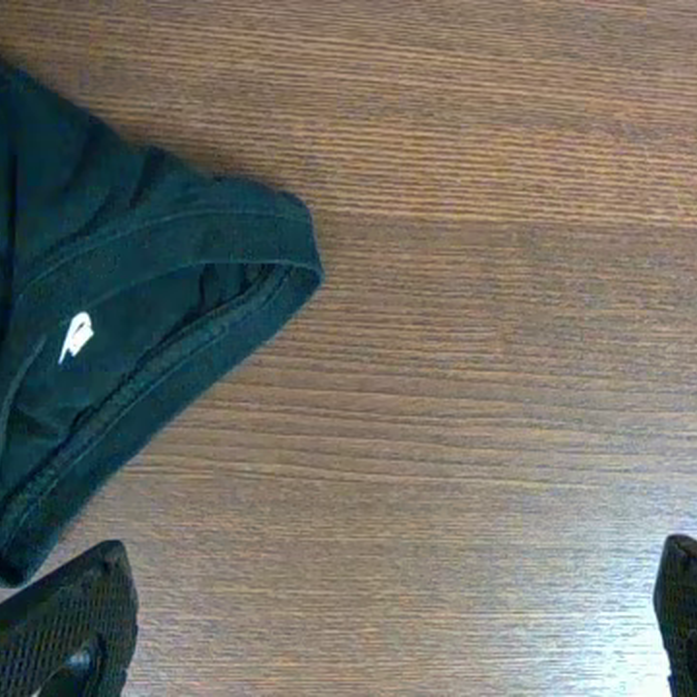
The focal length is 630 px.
**In the tool frame, what is the left/right and up/down move toward the black garment at x=35, y=279 (millimeters)?**
left: 120 mm / up: 2 mm

**How far ahead along the tool axis is the black garment at x=35, y=279 from the TCP (millimeters)?**
124 mm

